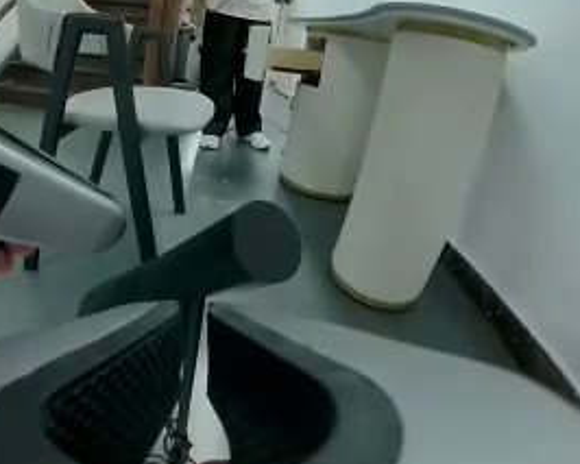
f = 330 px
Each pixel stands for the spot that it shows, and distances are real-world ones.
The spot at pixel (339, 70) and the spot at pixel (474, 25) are 73 cm apart.
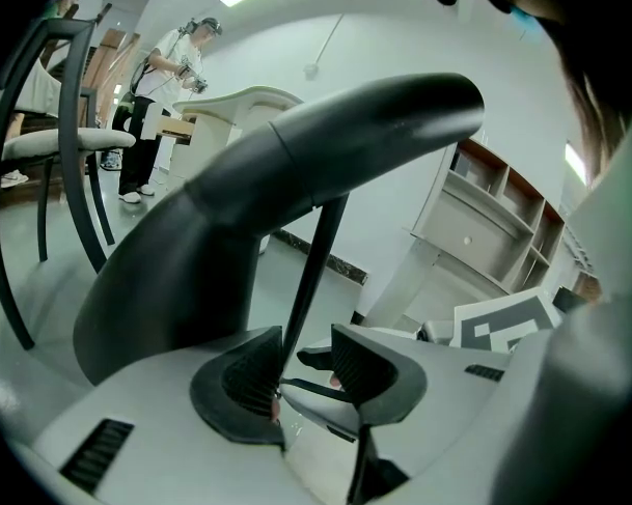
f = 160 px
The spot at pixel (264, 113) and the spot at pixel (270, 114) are 3 cm apart.
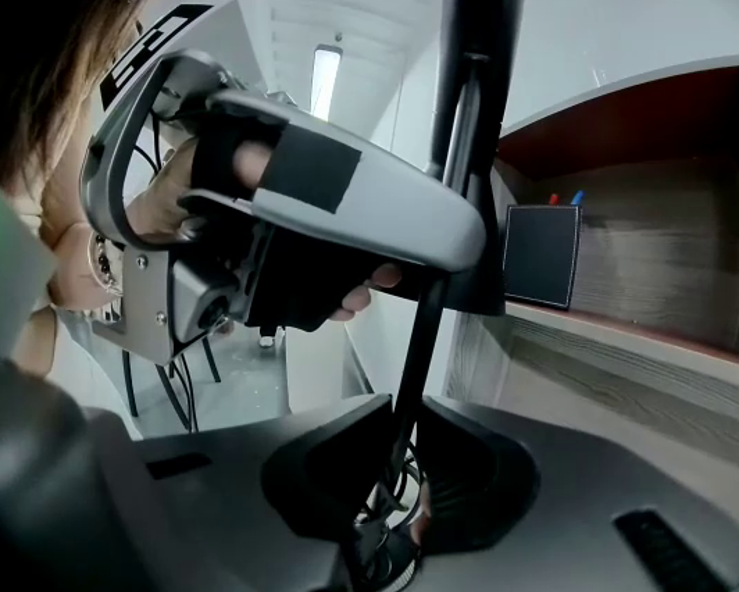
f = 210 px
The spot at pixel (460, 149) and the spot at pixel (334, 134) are 7 cm apart.
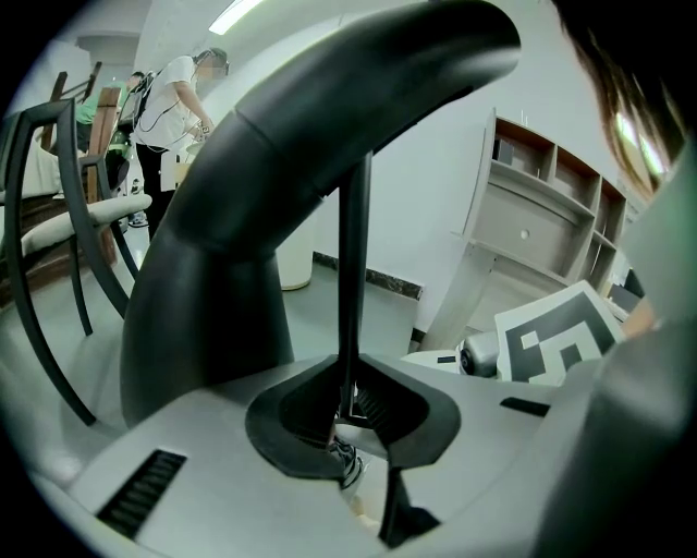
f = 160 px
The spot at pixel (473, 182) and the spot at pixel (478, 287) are 56 cm apart.
